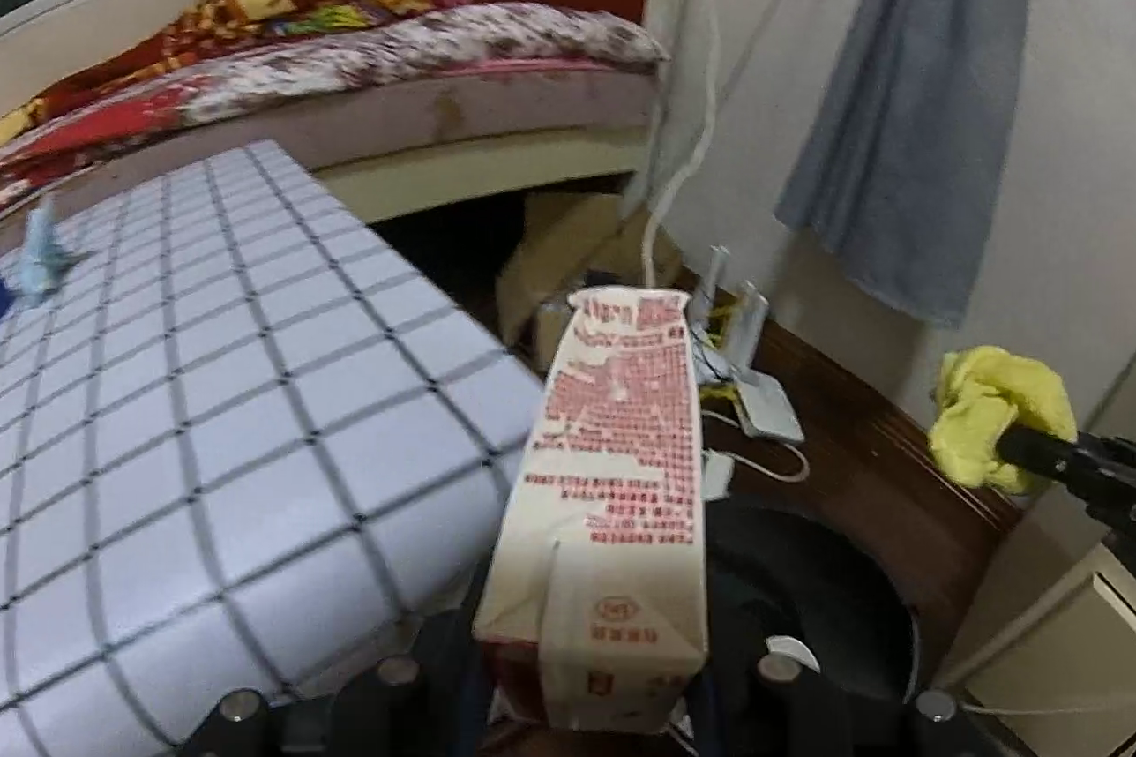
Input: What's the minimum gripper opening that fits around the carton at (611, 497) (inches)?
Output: approx. 1.5in
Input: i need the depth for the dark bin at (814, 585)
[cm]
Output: approx. 45.6cm
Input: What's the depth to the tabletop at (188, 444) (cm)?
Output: approx. 15.5cm
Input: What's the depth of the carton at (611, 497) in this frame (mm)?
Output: approx. 102mm
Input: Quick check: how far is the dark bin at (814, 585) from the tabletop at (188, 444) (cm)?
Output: approx. 48.7cm
